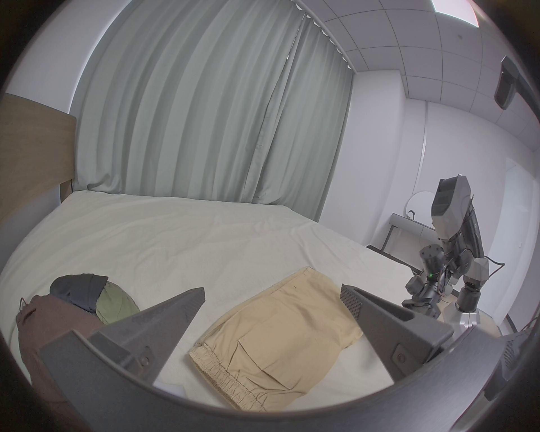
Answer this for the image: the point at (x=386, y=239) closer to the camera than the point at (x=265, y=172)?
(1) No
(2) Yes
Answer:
(1)
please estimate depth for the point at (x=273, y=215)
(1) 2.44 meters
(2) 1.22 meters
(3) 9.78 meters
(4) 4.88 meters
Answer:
(2)
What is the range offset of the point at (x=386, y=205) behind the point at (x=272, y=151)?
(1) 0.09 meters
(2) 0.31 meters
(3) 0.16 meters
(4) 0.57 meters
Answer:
(4)
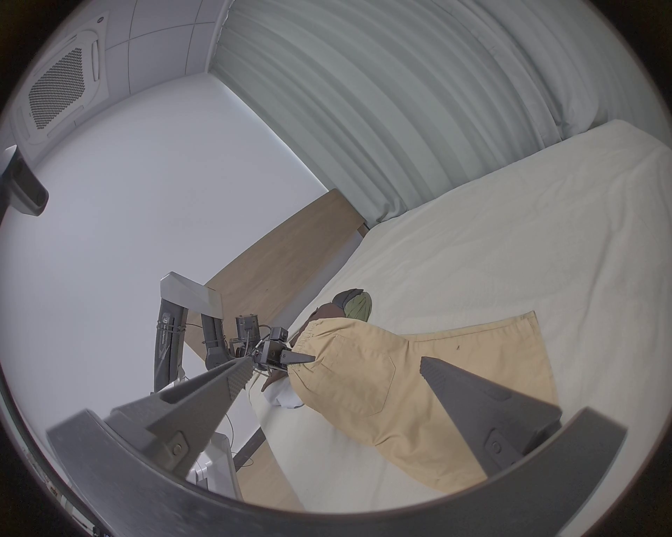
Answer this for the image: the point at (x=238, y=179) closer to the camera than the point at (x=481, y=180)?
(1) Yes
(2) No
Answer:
(2)
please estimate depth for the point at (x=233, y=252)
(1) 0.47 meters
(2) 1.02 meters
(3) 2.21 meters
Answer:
(2)
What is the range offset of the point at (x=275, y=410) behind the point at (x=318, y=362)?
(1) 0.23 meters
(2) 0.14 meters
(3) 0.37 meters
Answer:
(2)
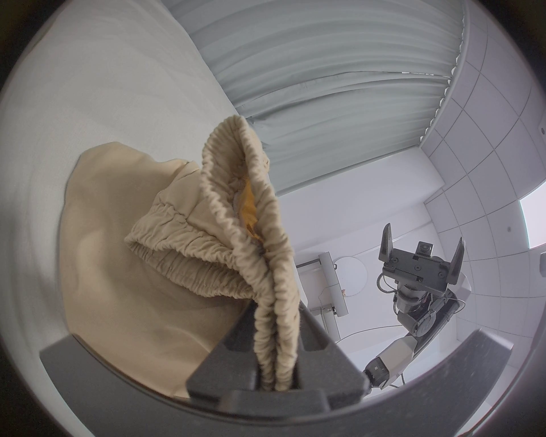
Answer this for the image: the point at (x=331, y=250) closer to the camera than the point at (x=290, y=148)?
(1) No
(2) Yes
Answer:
(1)
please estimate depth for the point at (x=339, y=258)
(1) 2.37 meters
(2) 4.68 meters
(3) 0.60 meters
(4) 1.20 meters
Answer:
(1)
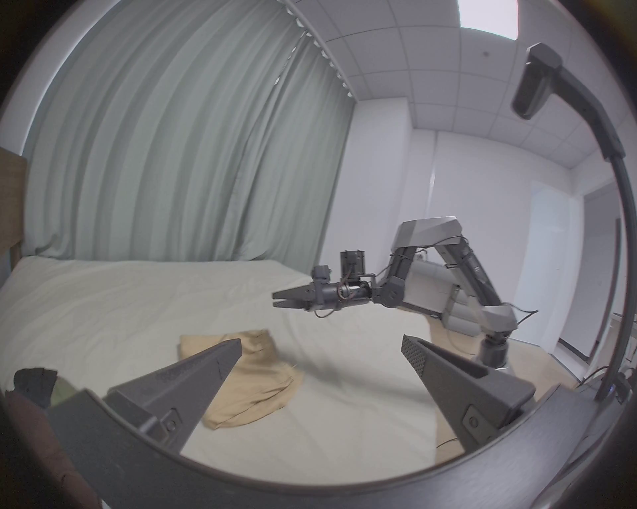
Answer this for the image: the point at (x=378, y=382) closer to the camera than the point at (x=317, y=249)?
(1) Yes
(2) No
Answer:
(1)
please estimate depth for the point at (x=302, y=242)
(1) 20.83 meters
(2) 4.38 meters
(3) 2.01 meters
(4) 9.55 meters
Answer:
(3)
